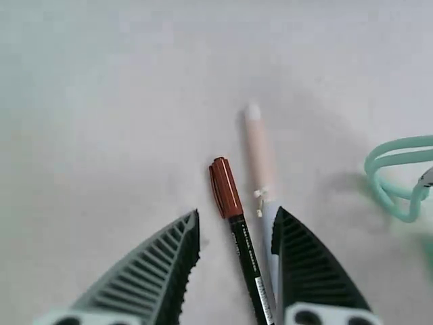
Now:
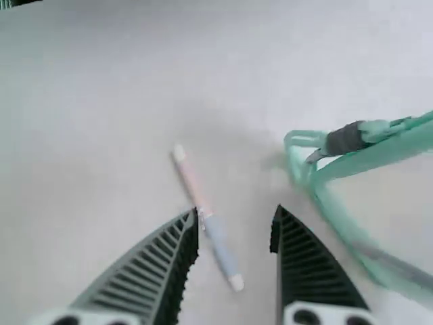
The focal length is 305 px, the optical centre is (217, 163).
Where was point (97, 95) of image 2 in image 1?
[171, 21]
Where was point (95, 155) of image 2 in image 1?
[149, 87]
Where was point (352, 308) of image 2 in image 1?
on the gripper
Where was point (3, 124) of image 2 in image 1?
[47, 20]
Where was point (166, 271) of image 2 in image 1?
on the gripper
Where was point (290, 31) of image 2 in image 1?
[418, 17]
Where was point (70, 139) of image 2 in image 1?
[123, 59]
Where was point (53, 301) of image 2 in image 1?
[33, 257]
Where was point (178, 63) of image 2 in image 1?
[279, 13]
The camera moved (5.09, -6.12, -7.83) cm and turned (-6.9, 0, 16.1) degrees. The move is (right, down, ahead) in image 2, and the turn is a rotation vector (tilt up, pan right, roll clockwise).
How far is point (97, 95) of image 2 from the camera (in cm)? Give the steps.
In image 1: (171, 21)
Lens distortion: small
Without the rotation = (171, 21) rotated by (6.9, 0, -16.1) degrees = (123, -6)
Shift in y = -6 - 95 = -101 px
Pixels from centre = -6 - 163 = -169 px
Depth = (focal length × move down - pixels from centre × move ahead) / shift = (305 × (-6.12) - (-169) × (-7.83)) / (-101) = (-1866.6 - 1323.27) / (-101) = -3189.87 / (-101) = 31.6 cm
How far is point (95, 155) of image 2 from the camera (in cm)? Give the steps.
In image 1: (149, 87)
Lens distortion: small
Without the rotation = (149, 87) rotated by (6.9, 0, -16.1) degrees = (122, 70)
Shift in y = 70 - 155 = -85 px
Pixels from centre = 70 - 163 = -93 px
Depth = (focal length × move down - pixels from centre × move ahead) / shift = (305 × (-6.12) - (-93) × (-7.83)) / (-85) = (-1866.6 - 728.19) / (-85) = -2594.79 / (-85) = 30.5 cm
